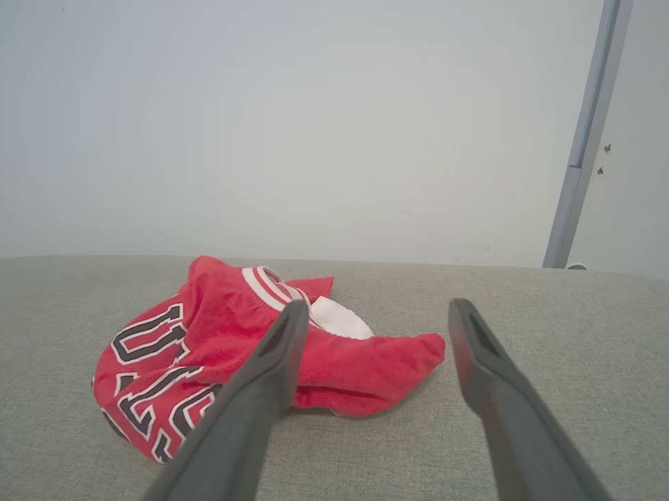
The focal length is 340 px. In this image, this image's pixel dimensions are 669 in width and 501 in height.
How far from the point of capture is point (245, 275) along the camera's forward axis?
10.49 inches

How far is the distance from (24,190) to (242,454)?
847 mm

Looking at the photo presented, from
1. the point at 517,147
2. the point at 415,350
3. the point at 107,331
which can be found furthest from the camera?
the point at 517,147

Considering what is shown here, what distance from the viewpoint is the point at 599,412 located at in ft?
0.719

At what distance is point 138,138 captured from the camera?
0.600 meters

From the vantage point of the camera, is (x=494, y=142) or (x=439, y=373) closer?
(x=439, y=373)

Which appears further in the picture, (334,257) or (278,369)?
(334,257)

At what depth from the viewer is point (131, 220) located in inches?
26.47

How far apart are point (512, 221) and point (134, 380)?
0.555 m

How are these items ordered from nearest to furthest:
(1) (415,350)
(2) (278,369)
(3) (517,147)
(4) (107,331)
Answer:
(2) (278,369), (1) (415,350), (4) (107,331), (3) (517,147)

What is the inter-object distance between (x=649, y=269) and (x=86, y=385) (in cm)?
87.5

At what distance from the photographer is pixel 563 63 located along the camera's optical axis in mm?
448

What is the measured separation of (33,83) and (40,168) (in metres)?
0.150

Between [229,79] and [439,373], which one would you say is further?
[229,79]

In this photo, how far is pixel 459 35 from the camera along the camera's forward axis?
1.510 feet

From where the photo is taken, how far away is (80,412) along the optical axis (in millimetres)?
264

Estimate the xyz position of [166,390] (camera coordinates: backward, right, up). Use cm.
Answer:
(-21.5, -10.0, -8.4)

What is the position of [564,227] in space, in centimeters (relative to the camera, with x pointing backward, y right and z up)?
(-60.6, 43.3, 4.4)

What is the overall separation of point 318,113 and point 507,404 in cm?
53.7

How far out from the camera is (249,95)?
1.783 feet

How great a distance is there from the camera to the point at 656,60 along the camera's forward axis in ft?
1.522

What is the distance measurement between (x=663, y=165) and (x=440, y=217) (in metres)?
0.399

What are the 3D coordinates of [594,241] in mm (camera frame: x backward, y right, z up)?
(-607, 497, 16)
